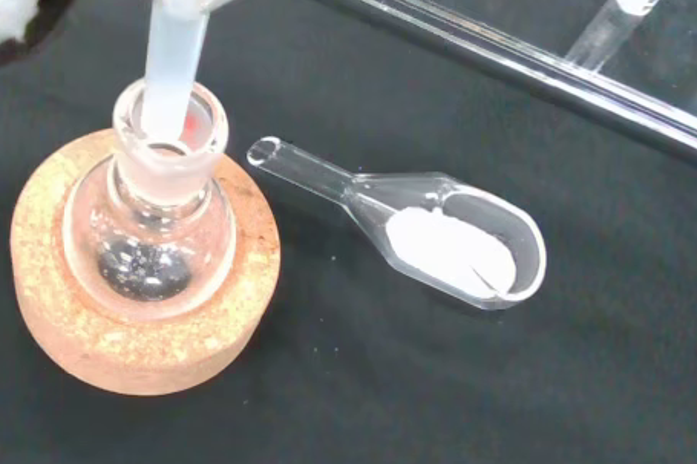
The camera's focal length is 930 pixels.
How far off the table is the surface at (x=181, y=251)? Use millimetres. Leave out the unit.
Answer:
41
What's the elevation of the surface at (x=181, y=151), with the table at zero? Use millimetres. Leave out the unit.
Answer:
80
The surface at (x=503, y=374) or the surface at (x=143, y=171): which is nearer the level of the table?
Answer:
surface at (x=503, y=374)
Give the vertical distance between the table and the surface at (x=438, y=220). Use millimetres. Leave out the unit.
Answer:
17
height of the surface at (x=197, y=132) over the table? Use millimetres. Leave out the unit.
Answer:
85
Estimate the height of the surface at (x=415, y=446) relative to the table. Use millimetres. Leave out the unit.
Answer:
0
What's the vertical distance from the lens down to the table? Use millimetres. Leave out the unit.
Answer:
277
